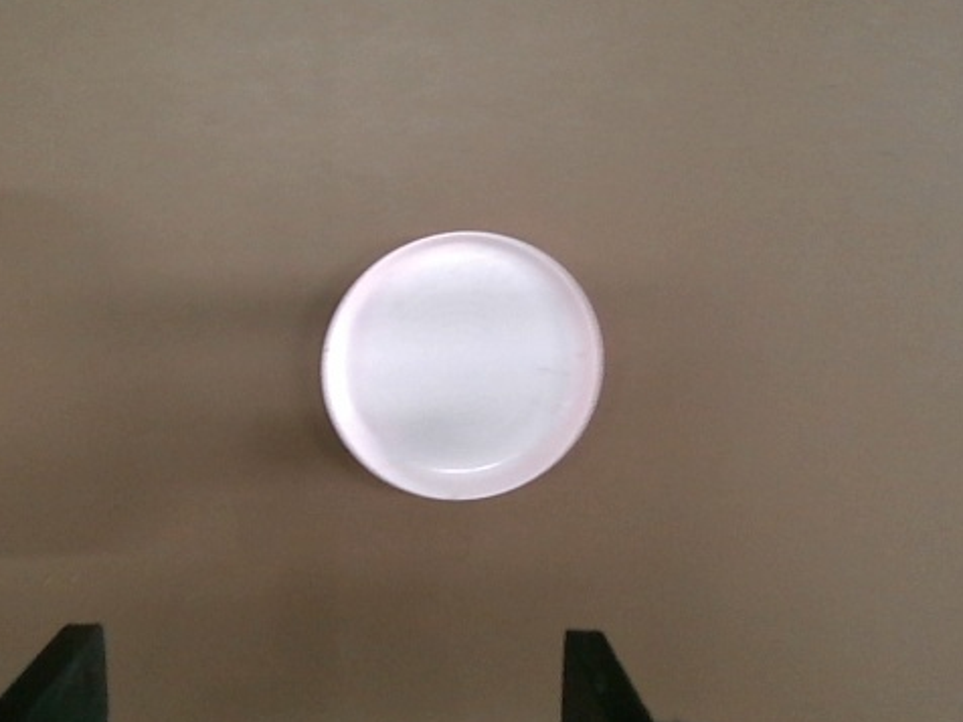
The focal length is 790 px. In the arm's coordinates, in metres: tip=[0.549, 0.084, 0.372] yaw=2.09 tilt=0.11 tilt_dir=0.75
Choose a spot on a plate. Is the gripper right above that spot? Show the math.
Plate: at (462, 361)
Going straight down, the gripper lands at: (358, 332)
Offset right in the picture ≈ 0.070 m
Offset up in the picture ≈ -0.022 m
Picture right, in the arm's axes = (cos(yaw), sin(yaw)) = (cos(2.09), sin(2.09)) = (-0.496, 0.868)
Picture up, in the arm's axes = (-sin(yaw), cos(yaw)) = (-0.868, -0.496)
Move = offset right * picture right + offset up * picture up = 0.070 * (-0.496, 0.868) + (-0.022) * (-0.868, -0.496) = (-0.016, 0.072) m
Target = tip + move = (0.549, 0.084) + (-0.016, 0.072) = (0.533, 0.156) m
Length of the move = sqrt((-0.016)^2 + 0.072^2) = 0.074 m
Lined up (within 0.02 m)? 0.074 >= 0.02, so no
